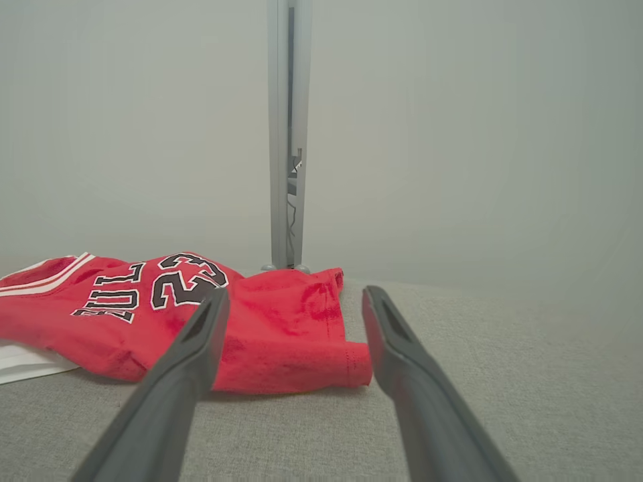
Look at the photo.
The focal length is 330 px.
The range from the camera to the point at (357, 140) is 65.5 cm.
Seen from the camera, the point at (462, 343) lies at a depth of 33.8 cm.
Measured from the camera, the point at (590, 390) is 29.0 cm away.
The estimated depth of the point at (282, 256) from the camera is 77.5 cm.
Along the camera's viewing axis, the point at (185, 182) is 70.6 cm out.
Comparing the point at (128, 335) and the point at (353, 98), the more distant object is the point at (353, 98).
